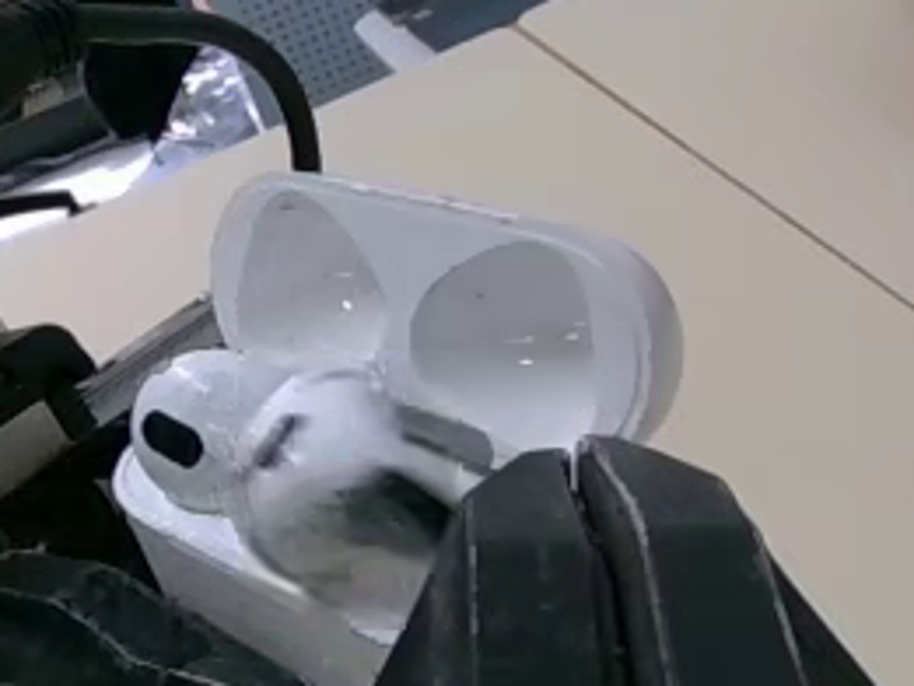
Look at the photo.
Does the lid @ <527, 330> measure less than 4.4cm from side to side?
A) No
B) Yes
B) Yes
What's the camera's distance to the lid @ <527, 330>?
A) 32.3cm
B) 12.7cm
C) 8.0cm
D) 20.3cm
B) 12.7cm
